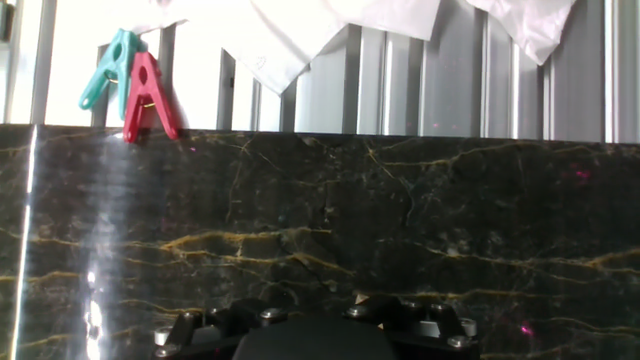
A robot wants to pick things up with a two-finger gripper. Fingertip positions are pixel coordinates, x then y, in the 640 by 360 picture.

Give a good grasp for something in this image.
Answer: [[116, 160], [161, 32]]

